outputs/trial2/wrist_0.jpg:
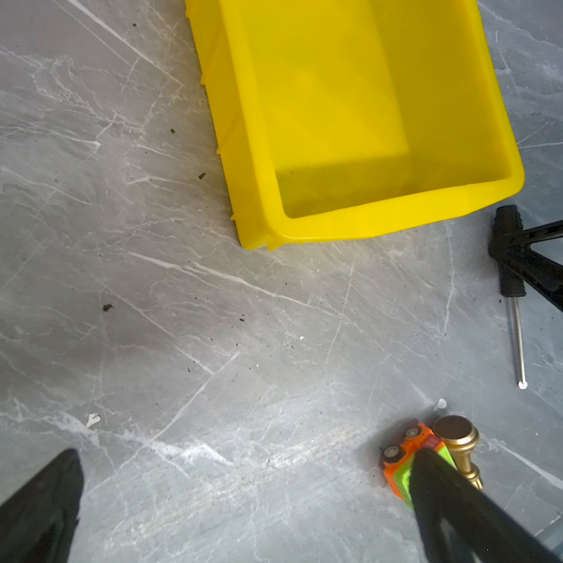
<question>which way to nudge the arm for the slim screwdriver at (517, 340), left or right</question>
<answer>Right.</answer>
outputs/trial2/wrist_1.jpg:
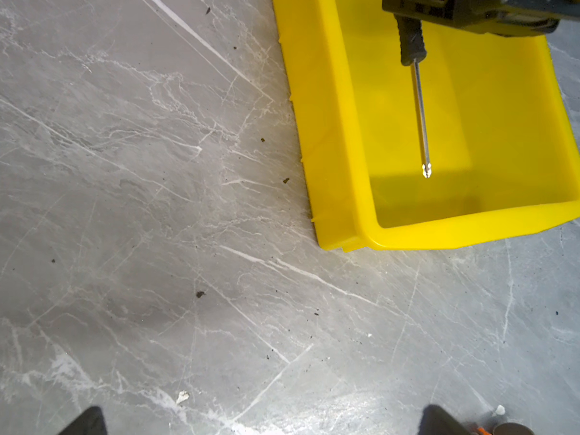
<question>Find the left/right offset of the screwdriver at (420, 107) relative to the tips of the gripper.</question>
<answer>Right by 113 mm.</answer>
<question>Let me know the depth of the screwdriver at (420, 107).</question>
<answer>Roughly 244 mm.</answer>
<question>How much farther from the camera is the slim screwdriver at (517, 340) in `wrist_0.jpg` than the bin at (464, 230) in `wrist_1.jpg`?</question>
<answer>107 mm.</answer>
